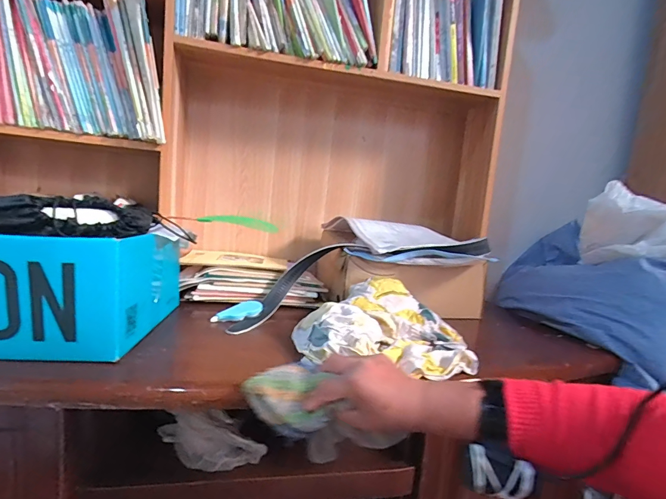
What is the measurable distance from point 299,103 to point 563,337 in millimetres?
831

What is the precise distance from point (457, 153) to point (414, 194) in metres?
0.205

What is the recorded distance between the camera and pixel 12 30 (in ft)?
2.310

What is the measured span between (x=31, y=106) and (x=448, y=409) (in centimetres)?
89.4

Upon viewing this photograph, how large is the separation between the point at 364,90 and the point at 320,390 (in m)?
0.735

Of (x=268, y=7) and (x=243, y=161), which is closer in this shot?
(x=268, y=7)

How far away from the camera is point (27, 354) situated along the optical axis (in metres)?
0.464

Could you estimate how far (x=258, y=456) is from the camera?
0.625m

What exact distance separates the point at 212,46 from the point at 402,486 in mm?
922

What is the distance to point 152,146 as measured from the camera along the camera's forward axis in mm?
762

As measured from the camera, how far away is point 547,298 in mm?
882

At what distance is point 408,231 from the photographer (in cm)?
89.3

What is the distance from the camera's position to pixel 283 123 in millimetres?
1029

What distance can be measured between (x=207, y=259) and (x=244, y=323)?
29.8 centimetres

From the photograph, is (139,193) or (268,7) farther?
(139,193)

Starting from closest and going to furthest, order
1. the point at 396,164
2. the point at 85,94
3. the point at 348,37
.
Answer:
the point at 85,94
the point at 348,37
the point at 396,164

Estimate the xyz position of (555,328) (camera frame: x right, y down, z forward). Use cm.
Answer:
(49.9, 17.7, 82.7)

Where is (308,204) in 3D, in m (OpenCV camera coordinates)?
(-0.069, -0.128, 1.050)

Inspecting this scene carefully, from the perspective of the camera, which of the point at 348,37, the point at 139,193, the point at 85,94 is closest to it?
the point at 85,94

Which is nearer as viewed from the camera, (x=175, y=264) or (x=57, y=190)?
(x=175, y=264)

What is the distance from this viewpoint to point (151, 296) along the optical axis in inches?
24.42

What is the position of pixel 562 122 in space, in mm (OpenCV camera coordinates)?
(657, -364, 1056)

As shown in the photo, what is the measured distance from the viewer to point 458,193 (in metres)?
1.212
